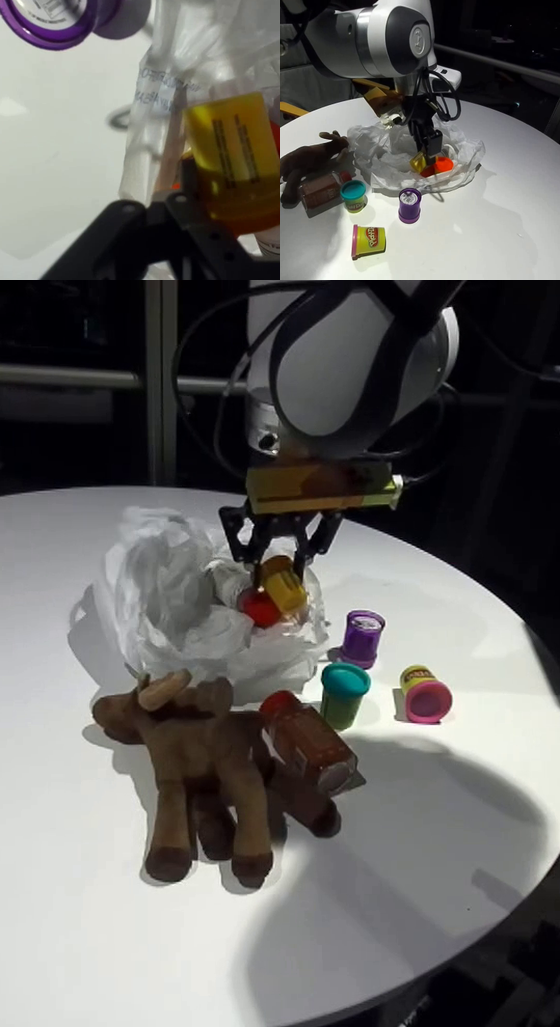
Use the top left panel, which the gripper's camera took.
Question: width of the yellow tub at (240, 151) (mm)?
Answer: 37 millimeters

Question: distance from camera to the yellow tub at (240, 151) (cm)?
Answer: 15.0 centimeters

